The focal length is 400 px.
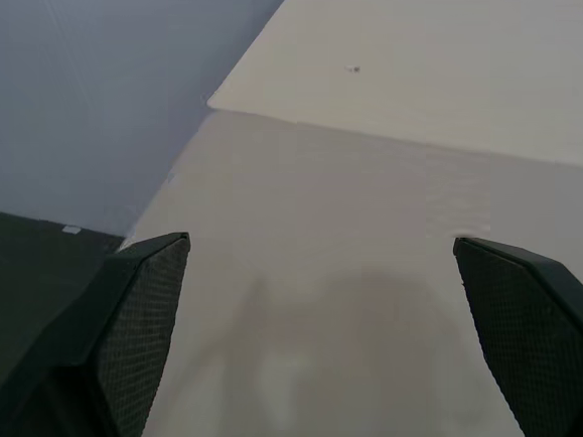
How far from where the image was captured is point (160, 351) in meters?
0.084

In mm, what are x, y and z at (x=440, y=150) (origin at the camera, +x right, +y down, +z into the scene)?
(108, -49, 285)

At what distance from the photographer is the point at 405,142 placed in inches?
11.54

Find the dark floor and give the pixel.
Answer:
[35, 273]

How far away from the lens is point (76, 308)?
2.59 inches

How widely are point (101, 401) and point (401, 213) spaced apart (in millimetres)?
207

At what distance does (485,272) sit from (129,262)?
7.7 cm

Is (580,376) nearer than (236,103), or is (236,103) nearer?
(580,376)

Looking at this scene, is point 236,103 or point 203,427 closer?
point 203,427

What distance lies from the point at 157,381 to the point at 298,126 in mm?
253

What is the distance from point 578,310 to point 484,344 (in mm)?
29

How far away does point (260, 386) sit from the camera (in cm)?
17.6

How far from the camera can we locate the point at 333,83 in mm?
359

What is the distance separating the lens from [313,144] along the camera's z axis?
29.4 cm

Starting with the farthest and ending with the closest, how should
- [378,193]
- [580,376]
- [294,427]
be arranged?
[378,193] > [294,427] > [580,376]

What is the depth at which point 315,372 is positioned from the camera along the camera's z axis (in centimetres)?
17.7

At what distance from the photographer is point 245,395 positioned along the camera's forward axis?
6.84 inches

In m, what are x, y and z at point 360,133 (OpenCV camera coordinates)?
(0.053, -0.065, 0.302)
